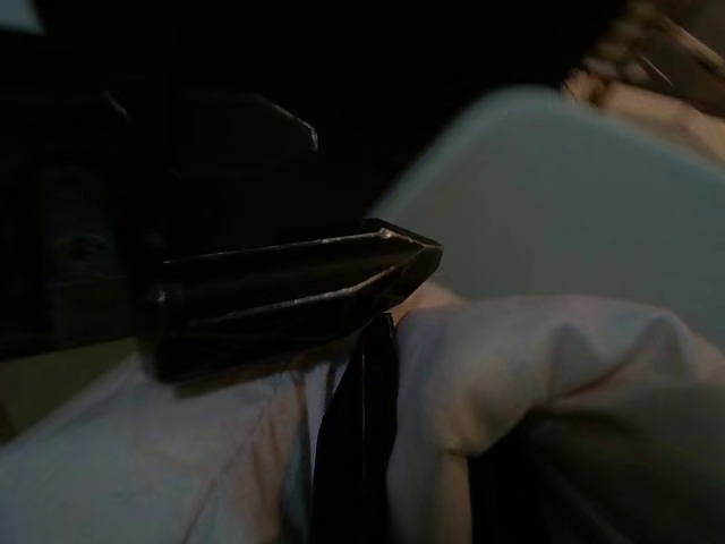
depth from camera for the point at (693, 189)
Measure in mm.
222 millimeters
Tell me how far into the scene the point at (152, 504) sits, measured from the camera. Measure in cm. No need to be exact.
8 centimeters
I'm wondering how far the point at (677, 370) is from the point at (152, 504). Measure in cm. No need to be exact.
9 centimeters
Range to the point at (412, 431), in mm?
69 millimeters
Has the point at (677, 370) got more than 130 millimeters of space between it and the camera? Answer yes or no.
No
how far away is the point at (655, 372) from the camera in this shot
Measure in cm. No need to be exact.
7 centimeters
